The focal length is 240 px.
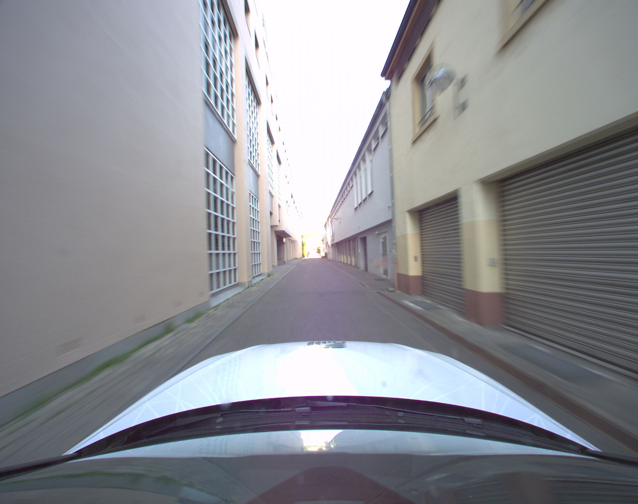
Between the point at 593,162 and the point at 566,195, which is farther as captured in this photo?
the point at 566,195

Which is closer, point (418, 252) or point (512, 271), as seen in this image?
point (512, 271)

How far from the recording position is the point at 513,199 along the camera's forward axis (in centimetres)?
444

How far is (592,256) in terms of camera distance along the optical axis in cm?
318

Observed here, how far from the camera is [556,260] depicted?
3.65 metres

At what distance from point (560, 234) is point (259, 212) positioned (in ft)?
42.8

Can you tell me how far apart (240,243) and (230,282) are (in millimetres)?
1759

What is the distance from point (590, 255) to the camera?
3237 mm

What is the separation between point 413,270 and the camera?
26.8ft

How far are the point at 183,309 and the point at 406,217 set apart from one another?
7.00 meters

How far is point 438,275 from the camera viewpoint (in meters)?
7.04

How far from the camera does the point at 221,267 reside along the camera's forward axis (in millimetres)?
7976

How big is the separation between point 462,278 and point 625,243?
2.60 meters

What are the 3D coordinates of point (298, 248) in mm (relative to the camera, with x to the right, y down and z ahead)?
(-5529, -413, 52555)

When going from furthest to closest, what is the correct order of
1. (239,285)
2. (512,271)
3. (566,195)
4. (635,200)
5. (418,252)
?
(239,285) > (418,252) > (512,271) > (566,195) > (635,200)

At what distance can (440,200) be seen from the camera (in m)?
6.48

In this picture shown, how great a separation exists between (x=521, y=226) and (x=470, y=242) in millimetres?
904

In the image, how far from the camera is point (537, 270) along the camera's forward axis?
3.97m

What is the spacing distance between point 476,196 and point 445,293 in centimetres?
300

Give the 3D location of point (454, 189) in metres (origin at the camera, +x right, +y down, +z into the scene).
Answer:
(2.99, -1.36, 5.44)

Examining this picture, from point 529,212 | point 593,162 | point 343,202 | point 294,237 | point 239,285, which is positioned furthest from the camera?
point 294,237

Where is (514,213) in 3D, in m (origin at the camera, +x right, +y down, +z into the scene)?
(3.53, -0.68, 4.41)

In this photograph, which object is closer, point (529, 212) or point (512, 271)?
point (529, 212)
